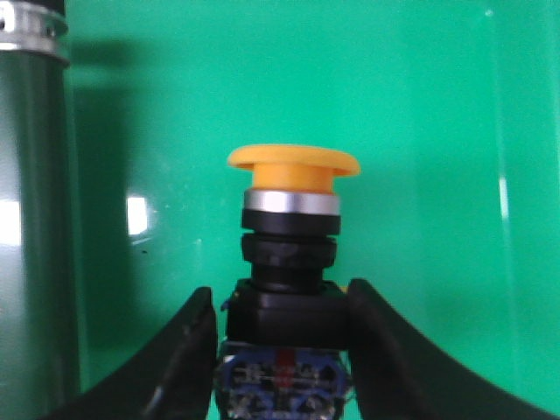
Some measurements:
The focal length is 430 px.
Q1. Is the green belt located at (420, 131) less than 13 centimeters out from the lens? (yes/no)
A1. no

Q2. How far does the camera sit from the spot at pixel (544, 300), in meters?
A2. 0.172 meters

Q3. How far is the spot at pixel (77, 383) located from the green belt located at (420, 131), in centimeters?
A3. 15.4 centimeters

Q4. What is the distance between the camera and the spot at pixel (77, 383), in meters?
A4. 0.129 meters

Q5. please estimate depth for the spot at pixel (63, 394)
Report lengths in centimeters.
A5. 12.1 centimeters

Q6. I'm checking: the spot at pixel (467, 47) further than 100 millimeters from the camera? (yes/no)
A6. yes

